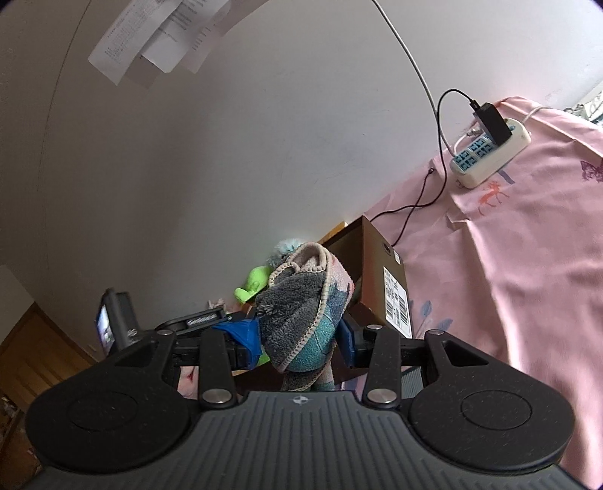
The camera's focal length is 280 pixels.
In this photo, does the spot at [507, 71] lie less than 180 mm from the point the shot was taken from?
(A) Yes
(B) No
(B)

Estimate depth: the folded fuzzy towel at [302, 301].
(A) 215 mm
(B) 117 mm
(B)

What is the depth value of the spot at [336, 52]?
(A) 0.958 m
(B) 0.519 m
(B)

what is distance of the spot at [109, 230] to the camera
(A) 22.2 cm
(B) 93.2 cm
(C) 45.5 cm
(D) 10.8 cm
(B)

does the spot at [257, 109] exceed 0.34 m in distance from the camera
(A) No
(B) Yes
(B)

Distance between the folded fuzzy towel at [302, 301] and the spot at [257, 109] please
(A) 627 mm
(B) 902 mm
(A)

